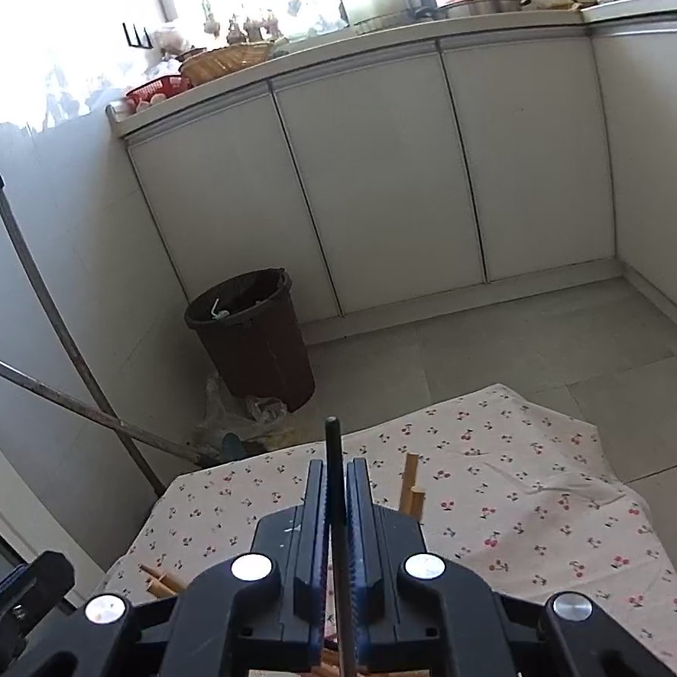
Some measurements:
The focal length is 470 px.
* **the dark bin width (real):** 8 inches.
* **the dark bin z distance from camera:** 40 inches.
